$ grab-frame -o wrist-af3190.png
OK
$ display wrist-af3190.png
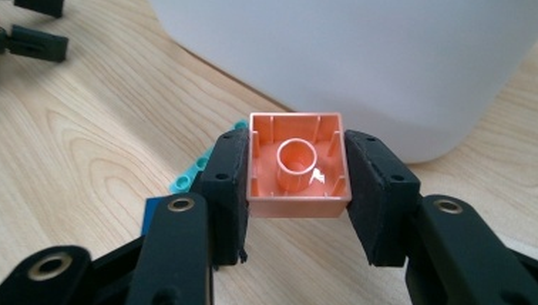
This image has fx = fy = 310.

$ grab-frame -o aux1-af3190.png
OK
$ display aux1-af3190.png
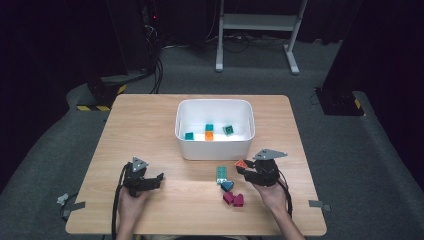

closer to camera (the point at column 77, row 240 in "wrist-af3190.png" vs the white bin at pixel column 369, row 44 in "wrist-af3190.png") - the white bin at pixel column 369, row 44 in "wrist-af3190.png"
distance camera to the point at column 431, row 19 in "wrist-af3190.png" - 94 millimetres
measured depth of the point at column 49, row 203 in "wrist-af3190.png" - 200 millimetres
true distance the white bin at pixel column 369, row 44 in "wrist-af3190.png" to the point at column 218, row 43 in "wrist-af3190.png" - 113 millimetres
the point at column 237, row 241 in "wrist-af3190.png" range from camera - 80 millimetres
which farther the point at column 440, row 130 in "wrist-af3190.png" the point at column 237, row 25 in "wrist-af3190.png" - the point at column 237, row 25 in "wrist-af3190.png"
